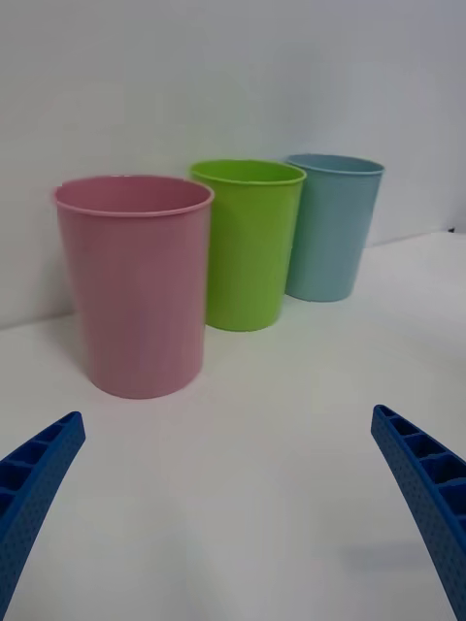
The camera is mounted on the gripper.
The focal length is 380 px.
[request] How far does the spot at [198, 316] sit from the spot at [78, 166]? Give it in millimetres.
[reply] 268 mm
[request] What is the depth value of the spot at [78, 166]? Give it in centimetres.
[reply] 50.7 cm
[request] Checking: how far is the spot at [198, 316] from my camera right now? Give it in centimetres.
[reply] 44.3 cm
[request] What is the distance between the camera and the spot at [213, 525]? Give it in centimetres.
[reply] 31.9 cm
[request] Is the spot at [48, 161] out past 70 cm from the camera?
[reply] no
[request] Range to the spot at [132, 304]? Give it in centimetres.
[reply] 37.9 cm
